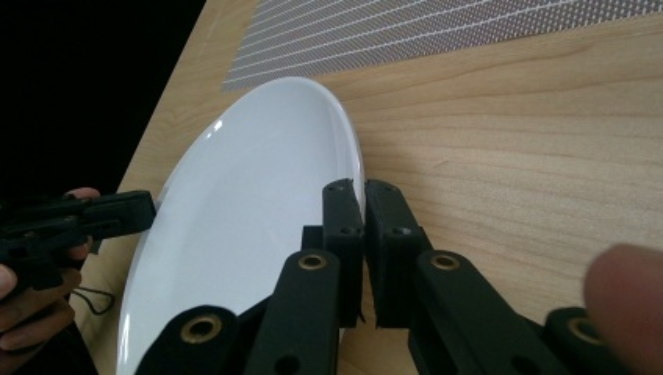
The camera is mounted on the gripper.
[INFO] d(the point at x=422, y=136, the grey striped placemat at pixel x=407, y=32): 7.0 cm.
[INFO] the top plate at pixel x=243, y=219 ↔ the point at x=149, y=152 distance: 25.9 cm.
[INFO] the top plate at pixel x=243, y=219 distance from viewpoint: 21.4 cm.
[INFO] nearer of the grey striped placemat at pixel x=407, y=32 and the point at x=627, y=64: The point at x=627, y=64.
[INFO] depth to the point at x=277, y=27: 29.7 cm.
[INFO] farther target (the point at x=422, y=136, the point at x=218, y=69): The point at x=218, y=69.
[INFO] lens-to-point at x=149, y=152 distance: 40.6 cm.
